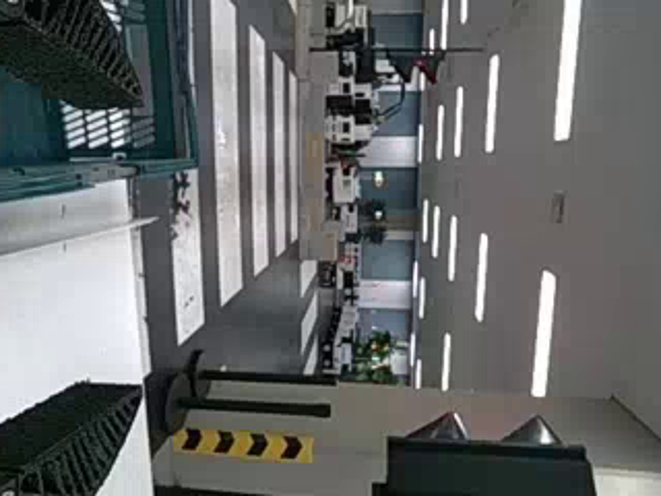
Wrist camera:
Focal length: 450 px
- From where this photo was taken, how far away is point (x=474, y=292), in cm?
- approximately 703.6 cm
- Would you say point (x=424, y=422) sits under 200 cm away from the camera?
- no
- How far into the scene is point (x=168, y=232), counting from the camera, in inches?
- approximately 94.4 in
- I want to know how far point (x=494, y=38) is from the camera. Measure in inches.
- approximately 243.2 in
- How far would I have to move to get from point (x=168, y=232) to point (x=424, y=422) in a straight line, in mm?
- approximately 1852 mm
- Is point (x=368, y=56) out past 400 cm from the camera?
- yes
